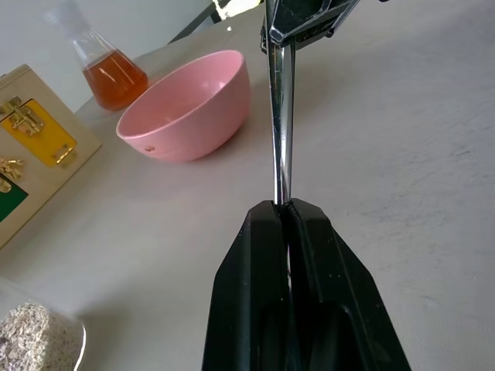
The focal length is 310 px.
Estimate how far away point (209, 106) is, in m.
0.226
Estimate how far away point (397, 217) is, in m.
0.147
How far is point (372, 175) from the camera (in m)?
0.171
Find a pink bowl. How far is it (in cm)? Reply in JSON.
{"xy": [168, 133], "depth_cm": 22.8}
